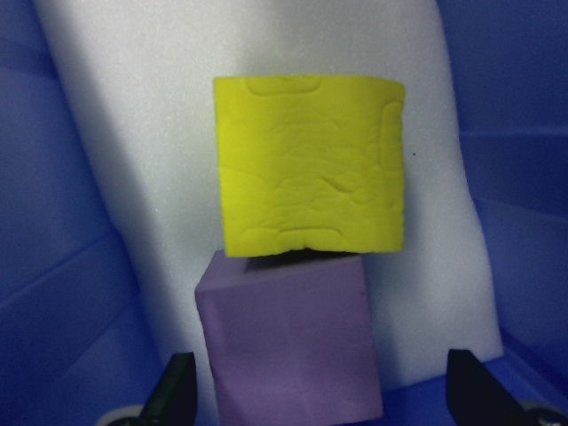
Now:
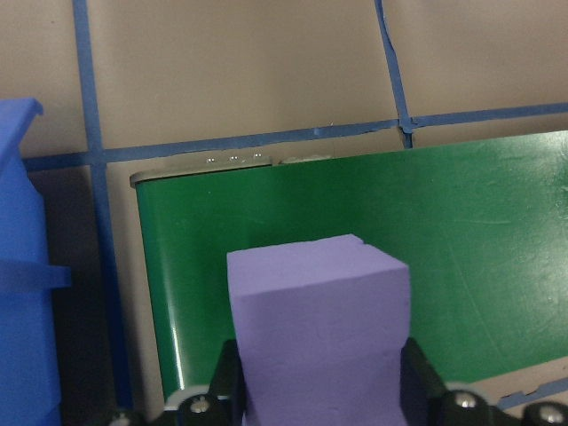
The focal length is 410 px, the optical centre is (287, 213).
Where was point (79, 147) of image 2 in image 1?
out of view
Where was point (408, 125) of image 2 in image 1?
out of view
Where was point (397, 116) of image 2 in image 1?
out of view
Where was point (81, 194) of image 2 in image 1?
out of view
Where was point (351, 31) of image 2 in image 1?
out of view
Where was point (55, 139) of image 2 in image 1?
out of view
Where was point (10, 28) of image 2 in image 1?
out of view
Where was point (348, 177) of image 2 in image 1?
out of view
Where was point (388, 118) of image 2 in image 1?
out of view
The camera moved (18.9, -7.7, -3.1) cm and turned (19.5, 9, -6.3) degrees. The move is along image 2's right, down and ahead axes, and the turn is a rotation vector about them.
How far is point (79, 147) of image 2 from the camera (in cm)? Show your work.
Same point in image 1: out of view, so can't triangulate
Depth ~ 29.0 cm
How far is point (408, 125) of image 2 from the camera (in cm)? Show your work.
Same point in image 1: out of view, so can't triangulate
Depth ~ 34.4 cm
